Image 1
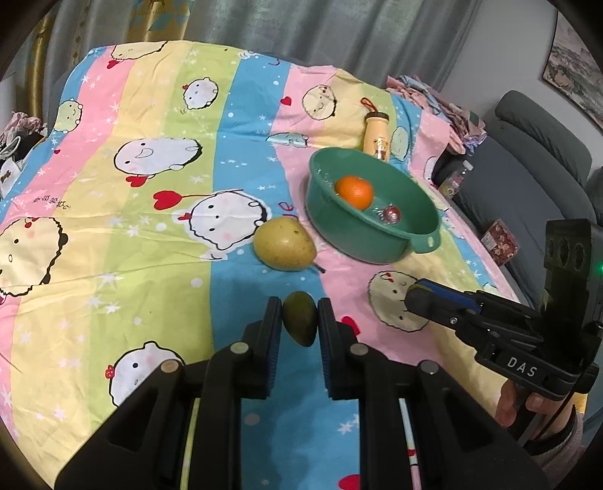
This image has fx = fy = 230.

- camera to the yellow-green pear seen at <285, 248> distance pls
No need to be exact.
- about 0.22 metres
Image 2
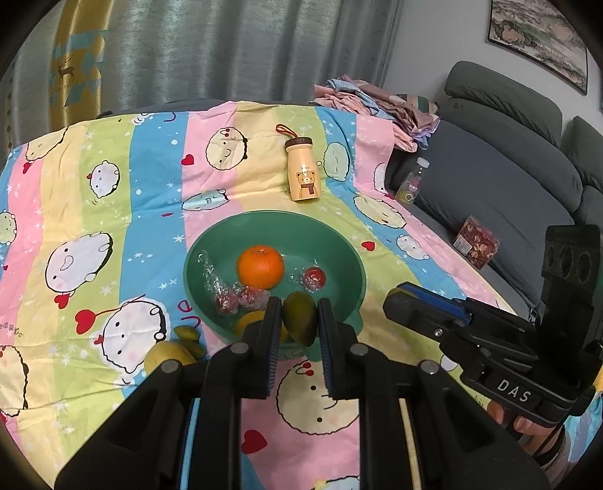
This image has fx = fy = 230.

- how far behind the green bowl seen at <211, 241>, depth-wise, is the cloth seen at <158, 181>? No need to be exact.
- about 0.12 metres
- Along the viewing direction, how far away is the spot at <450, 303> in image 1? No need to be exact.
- about 0.13 metres
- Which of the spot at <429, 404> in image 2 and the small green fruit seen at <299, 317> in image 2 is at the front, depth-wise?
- the spot at <429, 404> in image 2
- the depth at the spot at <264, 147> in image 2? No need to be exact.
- about 0.48 metres
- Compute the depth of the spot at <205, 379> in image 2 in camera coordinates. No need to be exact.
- about 0.06 metres
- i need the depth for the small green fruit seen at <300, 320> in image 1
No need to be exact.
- about 0.11 metres
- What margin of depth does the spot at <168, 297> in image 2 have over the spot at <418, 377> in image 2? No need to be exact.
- about 0.21 metres
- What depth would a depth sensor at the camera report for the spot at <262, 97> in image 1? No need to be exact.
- about 0.43 metres
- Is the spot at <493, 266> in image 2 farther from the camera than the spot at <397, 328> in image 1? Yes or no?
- yes
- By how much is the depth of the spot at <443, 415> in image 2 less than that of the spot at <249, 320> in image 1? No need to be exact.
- 0.16 metres
